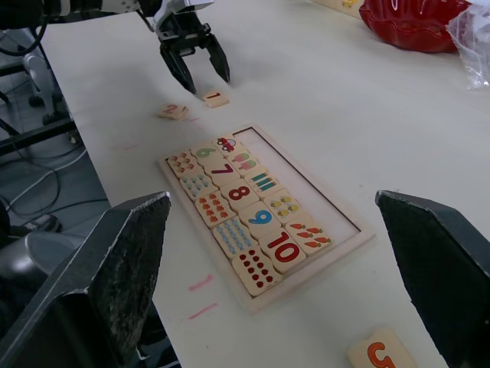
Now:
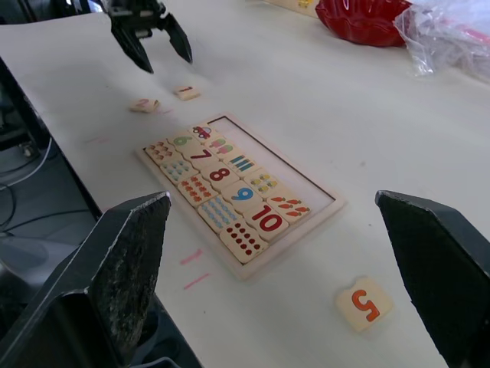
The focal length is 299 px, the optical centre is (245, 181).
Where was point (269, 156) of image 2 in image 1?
[293, 175]
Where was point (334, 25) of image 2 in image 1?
[379, 29]
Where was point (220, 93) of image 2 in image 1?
[250, 102]
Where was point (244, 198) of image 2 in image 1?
[262, 222]
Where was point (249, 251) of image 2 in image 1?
[261, 283]
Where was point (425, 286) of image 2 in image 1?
on the gripper
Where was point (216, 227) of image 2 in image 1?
[229, 252]
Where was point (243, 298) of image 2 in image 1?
[249, 335]
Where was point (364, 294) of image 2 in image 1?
[383, 347]
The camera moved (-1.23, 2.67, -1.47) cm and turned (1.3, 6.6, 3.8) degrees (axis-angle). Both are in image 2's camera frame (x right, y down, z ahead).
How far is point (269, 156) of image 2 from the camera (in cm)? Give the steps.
In image 1: (293, 175)
Lens distortion: small
Without the rotation = (293, 175) rotated by (-1.3, -6.6, -3.8) degrees = (258, 180)
Disparity in y = 180 - 156 = 24 px
Pixels from centre = 180 - 181 = -1 px
Depth = (focal length × move down - pixels from centre × move ahead) / disparity = (299 × 2.67 - (-1) × (-1.47)) / 24 = (798.33 - 1.47) / 24 = 796.86 / 24 = 33.2 cm
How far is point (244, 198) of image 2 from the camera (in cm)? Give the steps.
In image 1: (262, 222)
Lens distortion: small
Without the rotation = (262, 222) rotated by (-1.3, -6.6, -3.8) degrees = (230, 229)
Disparity in y = 229 - 198 = 31 px
Pixels from centre = 229 - 181 = 48 px
Depth = (focal length × move down - pixels from centre × move ahead) / disparity = (299 × 2.67 - 48 × (-1.47)) / 31 = (798.33 - (-70.56)) / 31 = 868.89 / 31 = 28.0 cm
